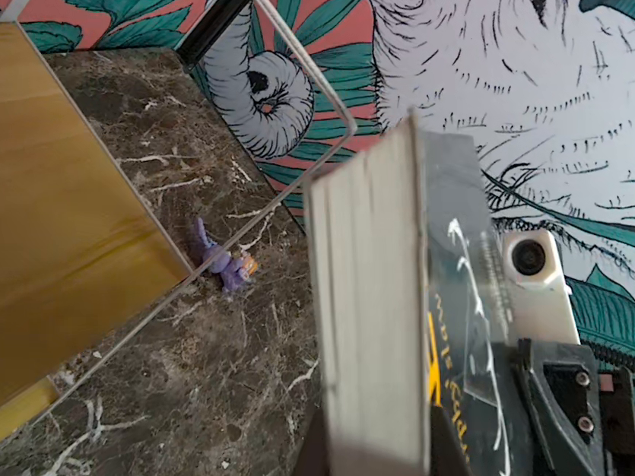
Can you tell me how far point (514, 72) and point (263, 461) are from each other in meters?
0.54

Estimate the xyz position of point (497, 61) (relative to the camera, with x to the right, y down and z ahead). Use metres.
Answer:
(0.255, -0.233, 0.670)

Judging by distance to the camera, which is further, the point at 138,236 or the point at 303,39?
the point at 303,39

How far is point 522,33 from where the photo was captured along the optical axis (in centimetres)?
64.2

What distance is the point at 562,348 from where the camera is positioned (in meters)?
0.26

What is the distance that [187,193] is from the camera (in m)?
0.70

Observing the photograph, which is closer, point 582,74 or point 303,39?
point 582,74

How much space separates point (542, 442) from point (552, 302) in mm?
95

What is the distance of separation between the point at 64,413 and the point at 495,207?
1.854 ft

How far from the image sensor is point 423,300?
7.2cm

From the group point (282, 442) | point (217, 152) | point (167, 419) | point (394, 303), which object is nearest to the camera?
point (394, 303)

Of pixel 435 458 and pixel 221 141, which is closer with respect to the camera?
pixel 435 458

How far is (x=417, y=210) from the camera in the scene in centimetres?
7.0

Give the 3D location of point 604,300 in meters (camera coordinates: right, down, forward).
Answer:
(0.414, 0.083, 0.715)

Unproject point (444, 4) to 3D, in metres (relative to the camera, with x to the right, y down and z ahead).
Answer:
(0.182, -0.313, 0.678)

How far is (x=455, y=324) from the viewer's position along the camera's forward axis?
6.85 inches

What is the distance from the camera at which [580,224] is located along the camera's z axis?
2.274 feet

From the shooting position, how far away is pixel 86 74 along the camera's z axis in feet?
2.23

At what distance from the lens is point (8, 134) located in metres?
0.32

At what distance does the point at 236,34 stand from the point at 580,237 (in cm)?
62.8

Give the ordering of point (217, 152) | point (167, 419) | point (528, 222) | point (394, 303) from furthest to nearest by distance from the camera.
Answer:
point (217, 152) > point (528, 222) > point (167, 419) > point (394, 303)

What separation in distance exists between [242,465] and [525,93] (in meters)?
0.54

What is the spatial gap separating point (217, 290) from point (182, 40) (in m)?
0.44
